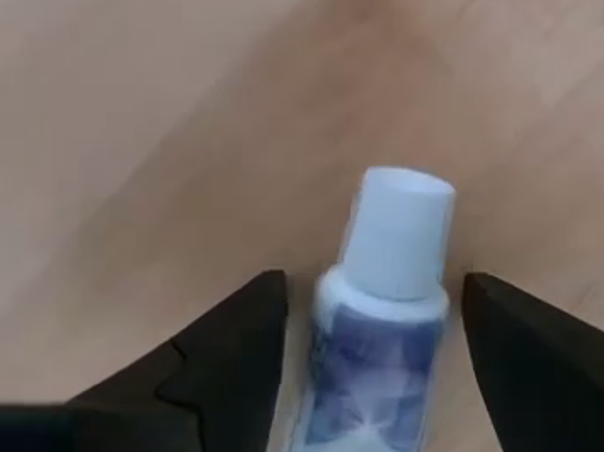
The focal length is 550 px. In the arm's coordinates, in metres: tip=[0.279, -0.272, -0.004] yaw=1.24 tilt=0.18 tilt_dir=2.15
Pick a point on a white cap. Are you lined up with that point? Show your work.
White cap: pixel (395, 226)
Where the gripper would land: (378, 301)
Offset right in the image ~ 0.002 m
Offset up in the image ~ 0.016 m
Image right, in the arm's axes = (cos(yaw), sin(yaw)) = (cos(1.24), sin(1.24)) = (0.325, 0.946)
Image up, in the arm's axes = (-sin(yaw), cos(yaw)) = (-0.946, 0.325)
Move = offset right * image right + offset up * image up = 0.002 * (0.325, 0.946) + 0.016 * (-0.946, 0.325) = (-0.014, 0.007) m
New position = tip + move = (0.279, -0.272) + (-0.014, 0.007) = (0.265, -0.265) m
Distance to move = sqrt((-0.014)**2 + 0.007**2) = 0.016 m
Lined up (within 0.02 m)? 0.016 < 0.02, so yes
